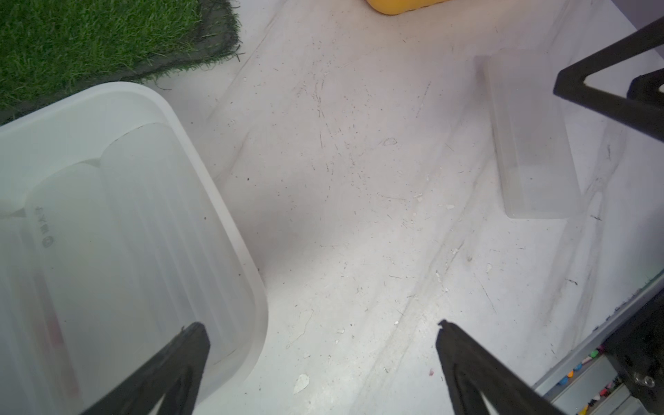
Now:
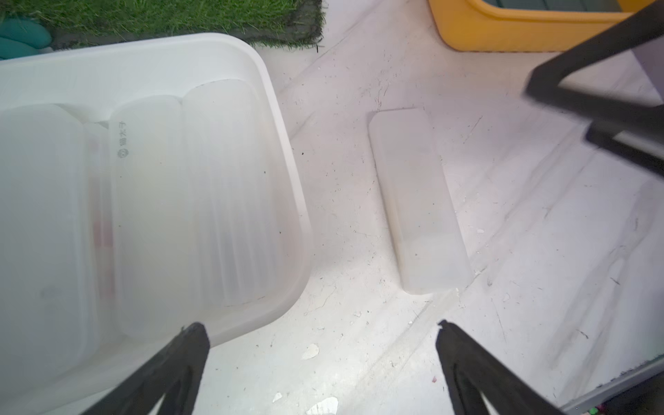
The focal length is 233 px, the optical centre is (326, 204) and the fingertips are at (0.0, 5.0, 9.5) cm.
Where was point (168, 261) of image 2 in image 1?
[127, 340]
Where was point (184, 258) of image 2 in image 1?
[143, 332]
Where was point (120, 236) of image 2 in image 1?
[68, 331]
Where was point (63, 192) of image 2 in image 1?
out of view
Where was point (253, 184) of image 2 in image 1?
[197, 232]
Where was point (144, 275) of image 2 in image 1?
[105, 363]
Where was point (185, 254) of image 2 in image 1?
[143, 327]
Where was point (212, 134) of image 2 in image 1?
[140, 191]
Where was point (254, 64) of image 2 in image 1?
[158, 107]
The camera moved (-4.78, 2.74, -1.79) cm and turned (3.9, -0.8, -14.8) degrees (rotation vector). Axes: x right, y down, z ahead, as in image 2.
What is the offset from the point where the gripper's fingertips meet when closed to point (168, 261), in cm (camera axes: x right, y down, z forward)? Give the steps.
Same point in image 1: (127, 340)
Lens distortion: small
Without the rotation = (127, 340) rotated by (-3.9, 0.8, 14.8) degrees = (95, 303)
Shift in x = 95 - 168 = -73 px
Pixels from centre = 95 - 326 = -231 px
Depth = (focal length × move right - pixels from centre × move ahead) / shift = (233 × (-4.78) - (-231) × (-1.79)) / (-73) = (-1113.74 - 413.49) / (-73) = -1527.23 / (-73) = 20.9 cm
Right of the camera ≈ -14.2 cm
Down from the camera ≈ 4.8 cm
Offset = (right, down, depth) - fingertips = (-14.2, 4.8, 20.9) - (0.0, 5.0, 9.5) = (-14.2, -0.2, 11.4) cm
Is that point where the fingertips would close? no
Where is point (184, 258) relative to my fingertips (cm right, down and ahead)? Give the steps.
Same point in image 1: (143, 332)
Lens distortion: small
Without the rotation = (143, 332) rotated by (-3.9, 0.8, 14.8) degrees = (113, 299)
Shift in x = 113 - 184 = -71 px
Pixels from centre = 113 - 326 = -213 px
Depth = (focal length × move right - pixels from centre × move ahead) / shift = (233 × (-4.78) - (-213) × (-1.79)) / (-71) = (-1113.74 - 381.27) / (-71) = -1495.01 / (-71) = 21.1 cm
Right of the camera ≈ -12.9 cm
Down from the camera ≈ 4.6 cm
Offset = (right, down, depth) - fingertips = (-12.9, 4.6, 21.1) - (0.0, 5.0, 9.5) = (-12.9, -0.4, 11.6) cm
Is that point where the fingertips would close? no
